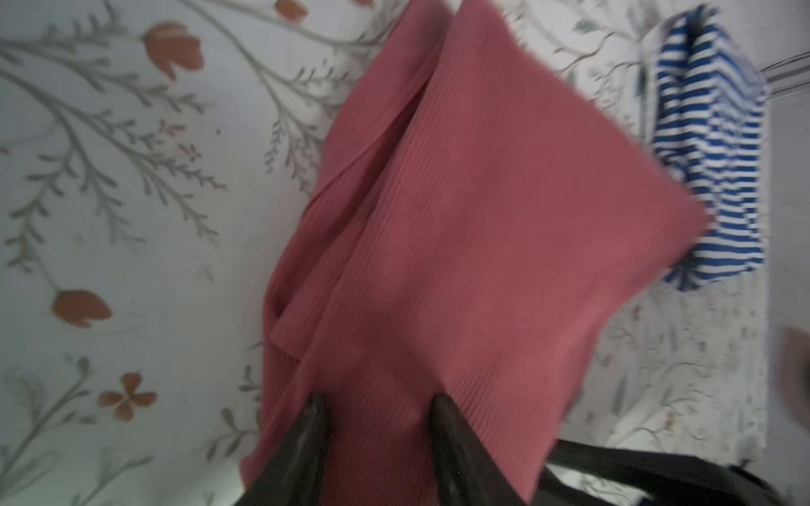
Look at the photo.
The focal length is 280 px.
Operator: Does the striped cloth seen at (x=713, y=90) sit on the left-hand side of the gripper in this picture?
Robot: no
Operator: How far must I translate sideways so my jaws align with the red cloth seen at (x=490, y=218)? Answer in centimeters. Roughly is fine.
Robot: Best guess: 4 cm right.
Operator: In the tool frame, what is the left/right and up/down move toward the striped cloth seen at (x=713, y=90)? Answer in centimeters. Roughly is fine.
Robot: Go 23 cm right and 9 cm up.
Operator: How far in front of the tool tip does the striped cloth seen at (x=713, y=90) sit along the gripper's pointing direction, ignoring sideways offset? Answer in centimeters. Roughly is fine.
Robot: 16 cm ahead.
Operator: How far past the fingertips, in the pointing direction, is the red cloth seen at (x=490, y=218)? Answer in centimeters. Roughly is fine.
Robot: Estimated 4 cm.
